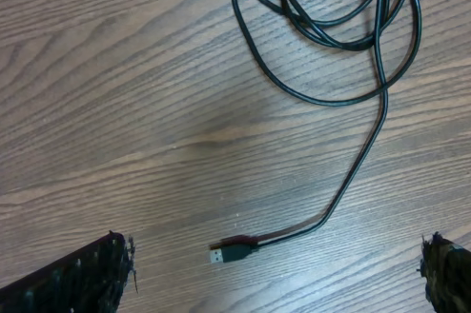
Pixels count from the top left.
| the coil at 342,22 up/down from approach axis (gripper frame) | Up by 1.9 in. |
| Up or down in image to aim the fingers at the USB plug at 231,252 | Down. |
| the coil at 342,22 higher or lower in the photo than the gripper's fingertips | Higher. |
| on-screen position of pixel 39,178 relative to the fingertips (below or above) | Above. |
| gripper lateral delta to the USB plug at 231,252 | Left by 1.9 in. |
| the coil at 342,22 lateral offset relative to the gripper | Right by 2.1 in. |
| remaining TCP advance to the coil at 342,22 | 8.6 in. |
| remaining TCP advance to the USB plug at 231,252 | 6.0 in. |
